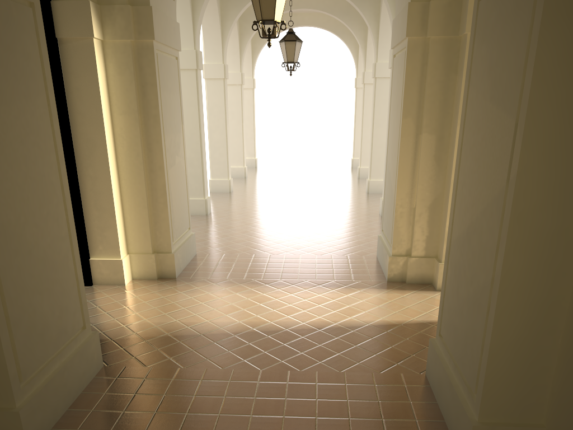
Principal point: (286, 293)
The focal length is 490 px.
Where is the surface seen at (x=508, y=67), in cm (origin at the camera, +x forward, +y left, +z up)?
(322, -146, 148)

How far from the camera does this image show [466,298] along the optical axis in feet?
13.2

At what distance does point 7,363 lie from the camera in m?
3.78

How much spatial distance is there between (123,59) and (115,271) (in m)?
3.13

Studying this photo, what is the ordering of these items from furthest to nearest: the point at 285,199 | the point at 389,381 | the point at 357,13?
the point at 357,13
the point at 285,199
the point at 389,381

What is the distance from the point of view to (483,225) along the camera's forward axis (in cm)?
364

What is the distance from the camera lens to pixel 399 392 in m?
4.87

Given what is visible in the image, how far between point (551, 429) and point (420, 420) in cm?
114

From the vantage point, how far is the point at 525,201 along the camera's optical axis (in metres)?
3.12

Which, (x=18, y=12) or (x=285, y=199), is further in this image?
(x=285, y=199)

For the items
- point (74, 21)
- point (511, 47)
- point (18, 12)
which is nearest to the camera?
point (511, 47)

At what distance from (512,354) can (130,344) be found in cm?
424

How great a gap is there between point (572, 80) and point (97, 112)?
20.3ft

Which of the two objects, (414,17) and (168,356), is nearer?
(168,356)

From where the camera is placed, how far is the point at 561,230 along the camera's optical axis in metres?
3.17

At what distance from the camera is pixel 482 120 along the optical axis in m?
3.72

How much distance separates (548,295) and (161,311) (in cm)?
500

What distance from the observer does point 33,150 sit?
13.4 ft

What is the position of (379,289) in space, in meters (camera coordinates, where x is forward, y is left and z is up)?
(7.65, -1.45, 0.05)

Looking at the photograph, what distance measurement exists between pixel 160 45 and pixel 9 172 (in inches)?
178

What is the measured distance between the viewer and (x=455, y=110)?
22.7 feet

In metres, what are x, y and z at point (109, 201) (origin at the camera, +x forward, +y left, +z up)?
(7.45, 2.69, 1.39)
